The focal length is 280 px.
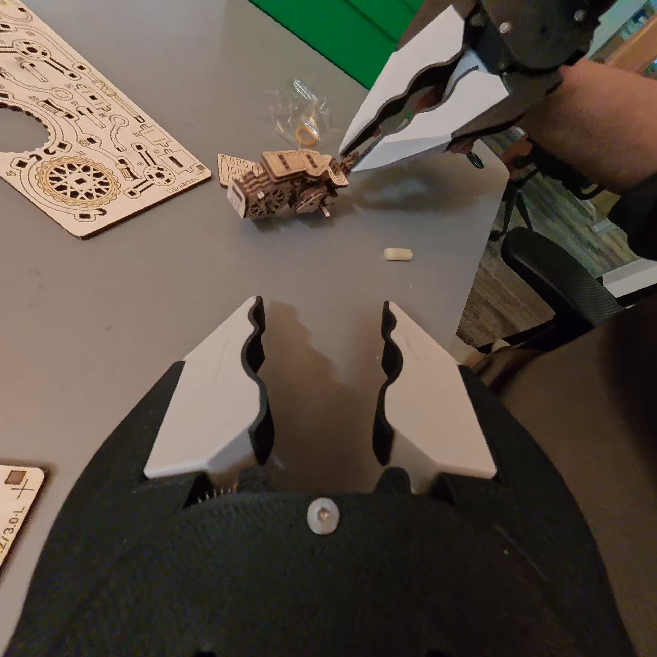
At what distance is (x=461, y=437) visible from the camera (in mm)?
68

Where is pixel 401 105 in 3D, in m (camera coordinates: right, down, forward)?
(0.047, -0.145, 0.180)

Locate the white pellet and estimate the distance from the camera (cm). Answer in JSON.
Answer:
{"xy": [398, 255], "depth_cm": 23.0}

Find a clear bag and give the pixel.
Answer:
(302,117)

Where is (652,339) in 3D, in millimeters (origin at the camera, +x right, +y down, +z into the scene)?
(217, 8, 185)

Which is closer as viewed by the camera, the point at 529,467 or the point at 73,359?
the point at 529,467

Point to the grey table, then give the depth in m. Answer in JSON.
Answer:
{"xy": [178, 284], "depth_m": 0.150}

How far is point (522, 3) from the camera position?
159mm

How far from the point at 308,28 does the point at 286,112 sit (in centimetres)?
14.3

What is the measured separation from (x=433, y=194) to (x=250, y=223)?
0.730 ft

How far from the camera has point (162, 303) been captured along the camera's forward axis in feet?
0.47

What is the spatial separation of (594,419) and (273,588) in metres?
0.23

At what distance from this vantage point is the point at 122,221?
5.90 inches

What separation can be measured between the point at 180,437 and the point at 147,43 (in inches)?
11.51

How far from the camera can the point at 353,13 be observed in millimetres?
278

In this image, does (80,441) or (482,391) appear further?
(80,441)

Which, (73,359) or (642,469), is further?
(642,469)

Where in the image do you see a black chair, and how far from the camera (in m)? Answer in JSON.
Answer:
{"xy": [554, 284], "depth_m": 0.308}

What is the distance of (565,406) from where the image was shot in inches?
7.94

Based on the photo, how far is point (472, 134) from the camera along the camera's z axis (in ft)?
0.57

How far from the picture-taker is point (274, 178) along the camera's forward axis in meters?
0.15

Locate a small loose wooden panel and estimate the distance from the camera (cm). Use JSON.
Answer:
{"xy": [231, 167], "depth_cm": 19.4}
